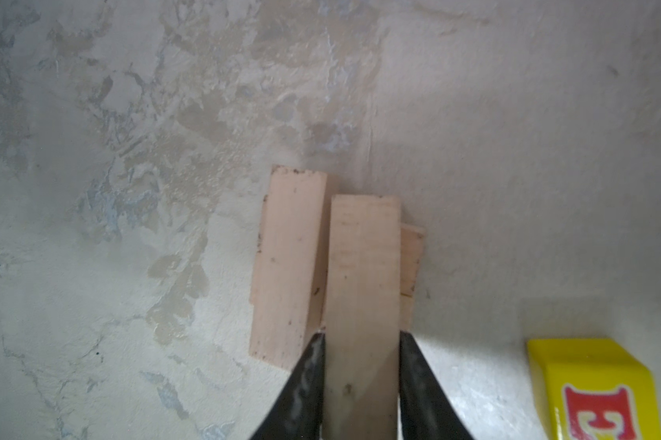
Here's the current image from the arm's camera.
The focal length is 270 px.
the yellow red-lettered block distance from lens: 0.083 m
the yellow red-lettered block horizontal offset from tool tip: right 0.074 m
